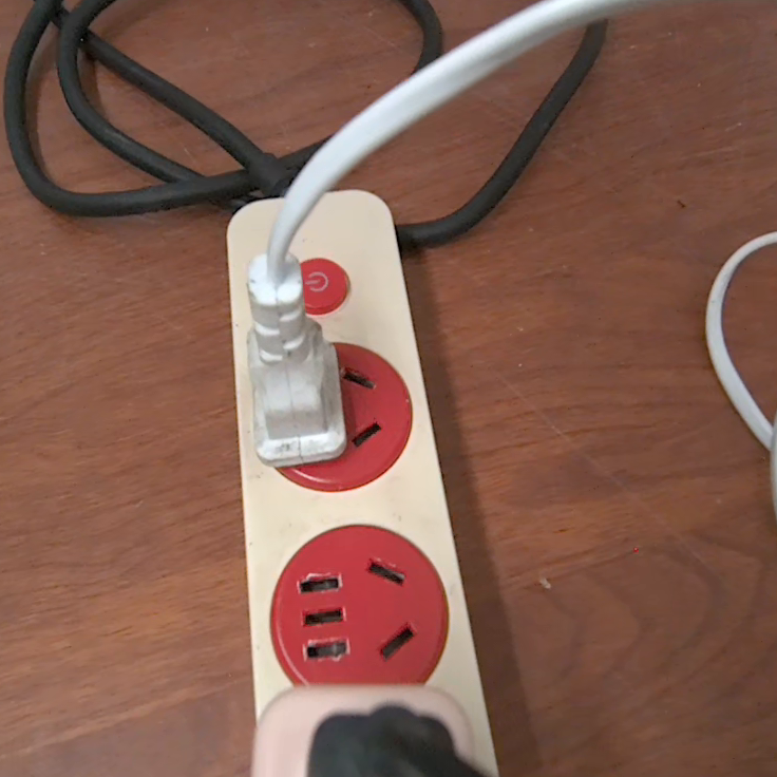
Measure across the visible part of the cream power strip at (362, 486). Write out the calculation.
True span ≈ 4.4 cm
Opposite edges: (243, 506), (440, 473)
Apparent span = √((440 - 243)² + (506 - 473)²) = 200 px
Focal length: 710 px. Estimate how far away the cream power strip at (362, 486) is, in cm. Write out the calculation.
Distance from the camera = focal length × true span / apparent span = 710 × 4.4 / 200 = 15.6 cm
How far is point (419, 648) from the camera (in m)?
0.143
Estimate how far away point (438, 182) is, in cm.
22.6
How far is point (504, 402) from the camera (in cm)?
19.4
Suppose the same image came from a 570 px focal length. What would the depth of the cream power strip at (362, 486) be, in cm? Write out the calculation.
Distance from the camera = focal length × true span / apparent span = 570 × 4.4 / 200 = 12.5 cm
